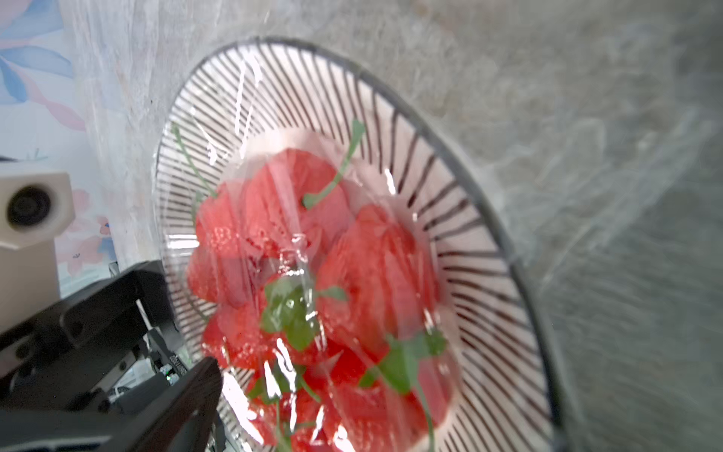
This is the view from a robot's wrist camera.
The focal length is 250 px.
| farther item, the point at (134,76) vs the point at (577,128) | the point at (134,76) |
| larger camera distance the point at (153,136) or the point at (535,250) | the point at (153,136) |
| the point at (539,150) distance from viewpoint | 7.2 centimeters |
